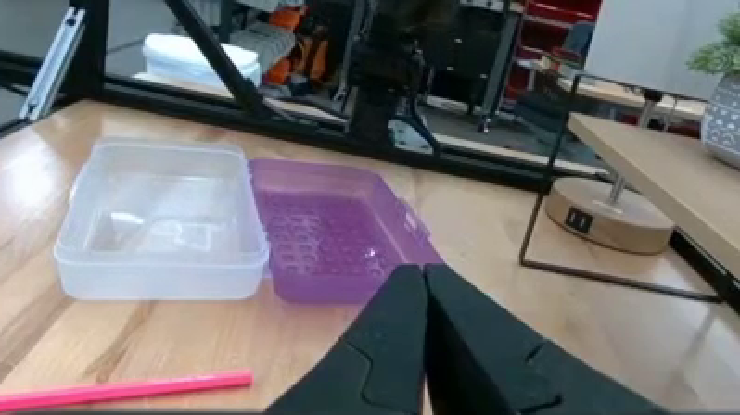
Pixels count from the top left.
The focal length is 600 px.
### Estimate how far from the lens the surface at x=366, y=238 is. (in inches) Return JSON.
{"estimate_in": 20.7}

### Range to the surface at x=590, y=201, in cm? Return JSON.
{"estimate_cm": 66.7}

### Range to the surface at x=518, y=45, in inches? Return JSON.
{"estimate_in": 145.9}

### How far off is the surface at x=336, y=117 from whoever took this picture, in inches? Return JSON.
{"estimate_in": 32.3}

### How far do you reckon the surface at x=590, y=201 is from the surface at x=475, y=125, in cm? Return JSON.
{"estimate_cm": 312.8}

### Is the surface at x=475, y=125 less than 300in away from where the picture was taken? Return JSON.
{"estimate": true}

